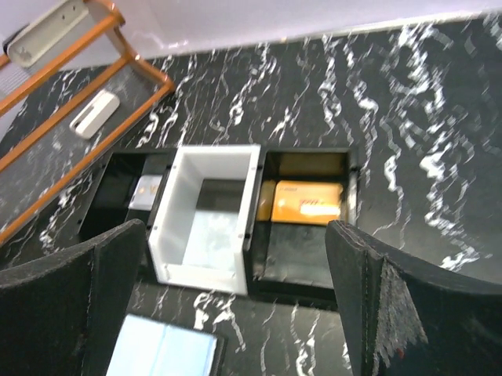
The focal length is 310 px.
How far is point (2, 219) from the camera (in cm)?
57.6
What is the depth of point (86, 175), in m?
0.570
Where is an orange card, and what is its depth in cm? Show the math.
Location: (302, 202)
Opposite edges: (305, 223), (307, 181)
Size in pixels = sqrt((307 - 305)^2 + (223 - 181)^2) = 42 px
Real size: about 6.0 cm
Distance = focal length * real size / size in pixels = 310 * 6.0 / 42 = 44.3 cm
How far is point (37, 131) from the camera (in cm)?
60.6
